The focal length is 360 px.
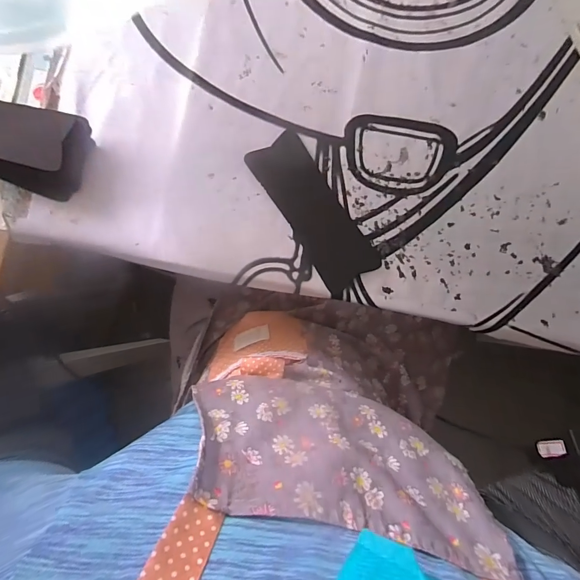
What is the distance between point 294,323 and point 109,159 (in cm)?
32.5

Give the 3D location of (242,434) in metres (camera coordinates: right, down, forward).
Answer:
(-0.040, 0.122, 0.301)

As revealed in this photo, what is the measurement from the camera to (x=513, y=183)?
43.2 cm

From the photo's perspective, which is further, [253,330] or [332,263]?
[253,330]

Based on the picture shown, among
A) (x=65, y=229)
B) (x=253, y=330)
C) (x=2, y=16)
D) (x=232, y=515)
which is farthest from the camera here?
(x=253, y=330)

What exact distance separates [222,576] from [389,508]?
0.130 m

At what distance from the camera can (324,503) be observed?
25.0 centimetres

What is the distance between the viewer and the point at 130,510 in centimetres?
23.2

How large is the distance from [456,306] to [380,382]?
19.2 cm

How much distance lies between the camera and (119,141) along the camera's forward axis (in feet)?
1.390

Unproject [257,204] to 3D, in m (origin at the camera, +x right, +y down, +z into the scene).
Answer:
(-0.038, -0.100, 0.419)

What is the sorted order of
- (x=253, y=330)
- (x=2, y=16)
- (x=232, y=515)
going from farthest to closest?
(x=253, y=330), (x=2, y=16), (x=232, y=515)

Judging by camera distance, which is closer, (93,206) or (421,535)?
(421,535)

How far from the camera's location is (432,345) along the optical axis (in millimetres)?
581

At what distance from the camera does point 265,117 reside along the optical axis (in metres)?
0.425

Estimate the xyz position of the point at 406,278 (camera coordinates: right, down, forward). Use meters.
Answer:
(0.136, -0.014, 0.414)

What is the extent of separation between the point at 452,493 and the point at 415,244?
10.07 inches

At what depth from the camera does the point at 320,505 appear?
0.814ft

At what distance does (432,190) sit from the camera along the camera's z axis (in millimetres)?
427

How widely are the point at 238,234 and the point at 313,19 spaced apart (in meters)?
0.285

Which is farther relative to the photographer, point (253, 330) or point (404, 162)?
point (253, 330)

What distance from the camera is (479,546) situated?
0.264 meters

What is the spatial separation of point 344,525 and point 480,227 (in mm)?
354
